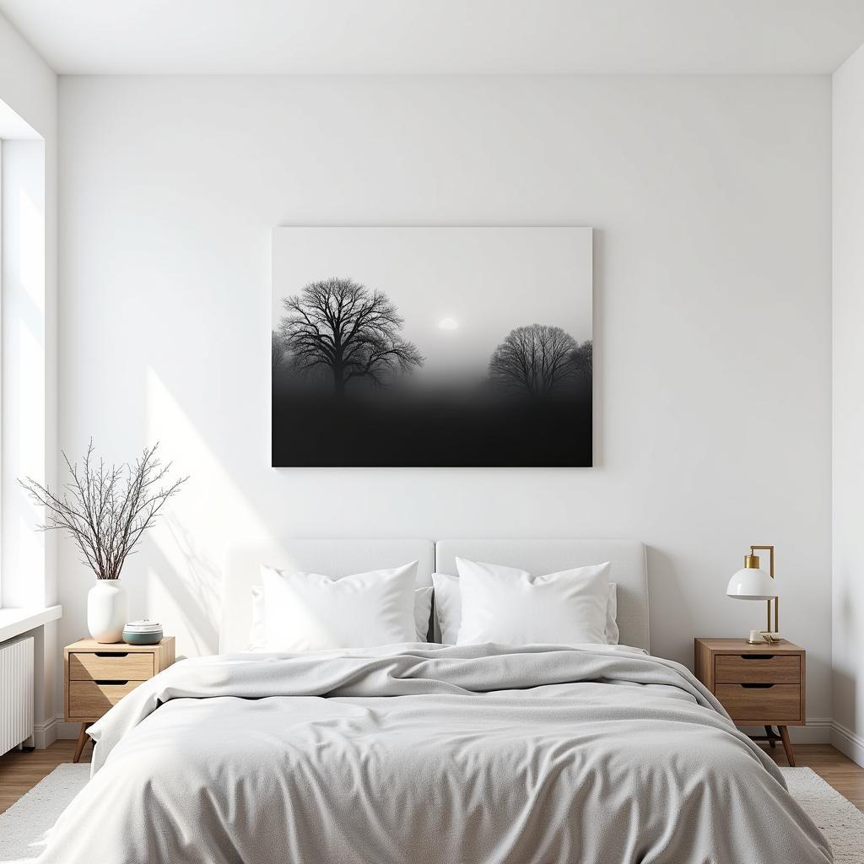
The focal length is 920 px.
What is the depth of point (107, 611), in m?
4.06
